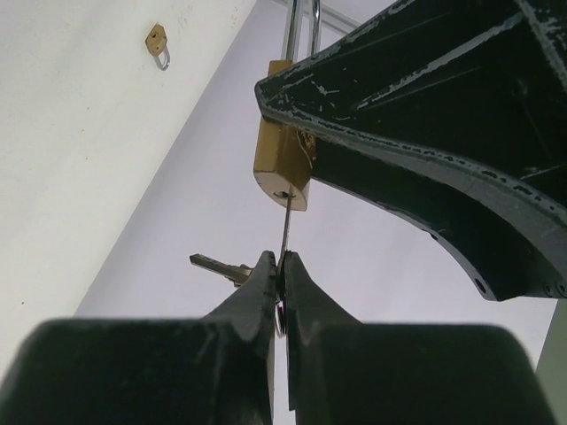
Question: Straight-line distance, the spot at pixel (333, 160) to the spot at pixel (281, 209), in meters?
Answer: 0.556m

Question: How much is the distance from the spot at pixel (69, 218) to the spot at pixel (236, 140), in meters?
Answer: 0.371m

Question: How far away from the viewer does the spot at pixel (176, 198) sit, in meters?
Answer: 0.696m

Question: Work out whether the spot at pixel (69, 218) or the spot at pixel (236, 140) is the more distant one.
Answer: the spot at pixel (236, 140)

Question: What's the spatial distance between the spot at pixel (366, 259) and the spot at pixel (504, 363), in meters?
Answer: 0.725m

